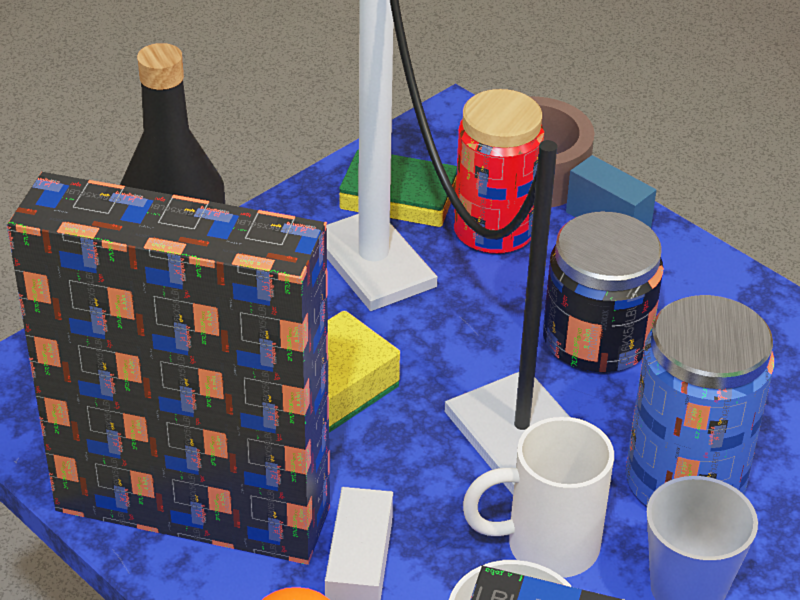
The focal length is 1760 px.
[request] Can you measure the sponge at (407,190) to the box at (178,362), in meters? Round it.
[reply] 0.4 meters
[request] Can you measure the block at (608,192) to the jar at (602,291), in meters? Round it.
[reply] 0.2 meters
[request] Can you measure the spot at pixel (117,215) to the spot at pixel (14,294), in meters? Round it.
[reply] 1.3 meters
